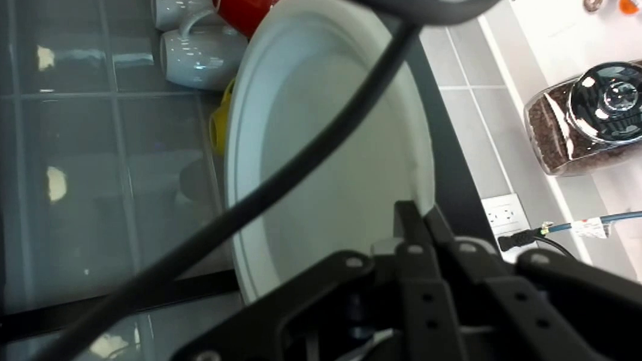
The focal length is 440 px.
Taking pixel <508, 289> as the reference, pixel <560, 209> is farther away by 0.696 m.
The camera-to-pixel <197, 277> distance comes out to 0.544 m.
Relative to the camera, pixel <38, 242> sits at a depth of 0.509 m.
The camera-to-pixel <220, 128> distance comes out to 0.516 m.
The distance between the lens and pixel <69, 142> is 0.561 m.
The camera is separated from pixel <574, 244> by 0.759 m.
